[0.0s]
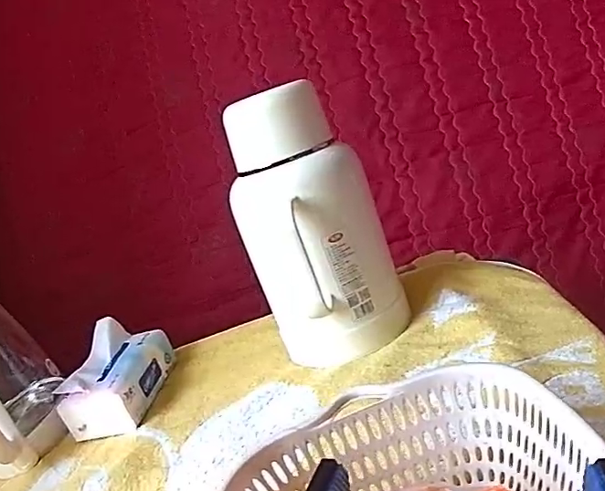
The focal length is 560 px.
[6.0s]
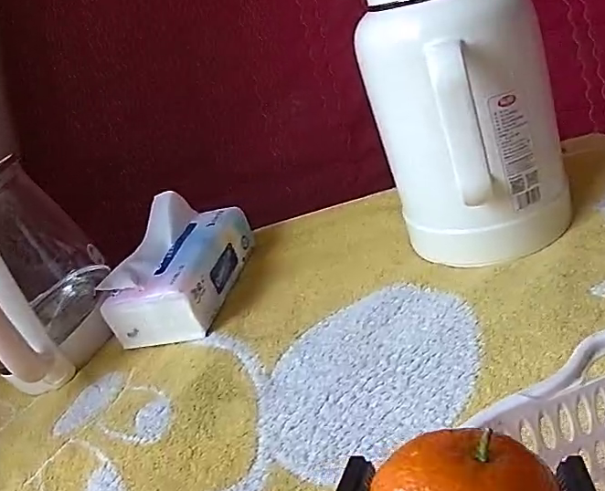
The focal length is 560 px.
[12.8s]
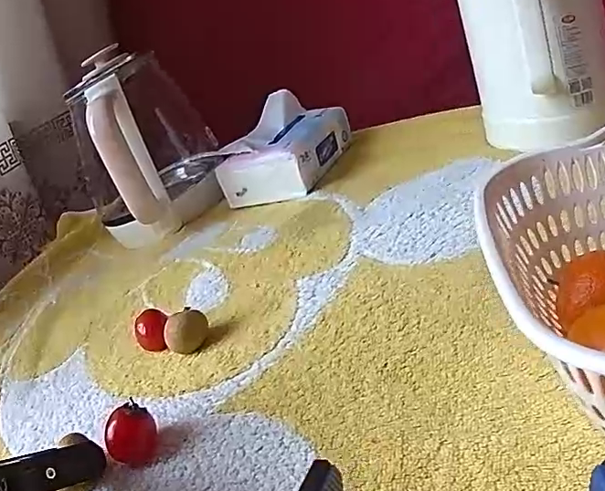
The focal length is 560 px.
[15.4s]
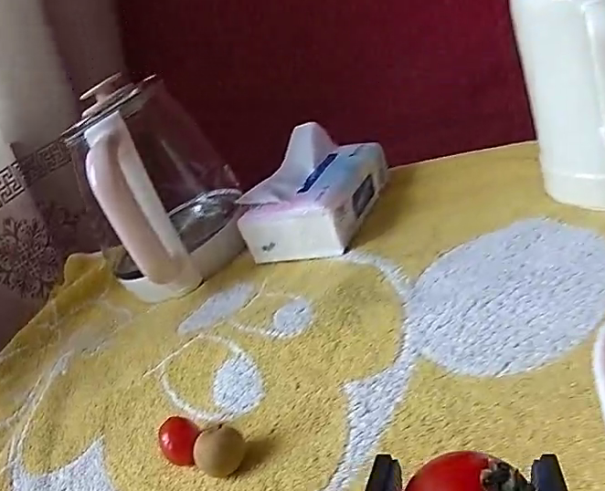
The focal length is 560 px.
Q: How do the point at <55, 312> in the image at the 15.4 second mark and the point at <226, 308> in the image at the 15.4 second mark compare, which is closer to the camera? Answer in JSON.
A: {"answer": "point at <226, 308> in the image at the 15.4 second mark"}
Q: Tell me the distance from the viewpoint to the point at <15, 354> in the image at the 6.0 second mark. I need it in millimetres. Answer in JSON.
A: {"answer_mm": 395}
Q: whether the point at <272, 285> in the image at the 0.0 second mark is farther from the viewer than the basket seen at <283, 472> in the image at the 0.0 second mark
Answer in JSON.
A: {"answer": true}
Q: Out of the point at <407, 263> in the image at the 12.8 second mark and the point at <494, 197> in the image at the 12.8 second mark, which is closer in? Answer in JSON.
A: {"answer": "point at <494, 197> in the image at the 12.8 second mark"}
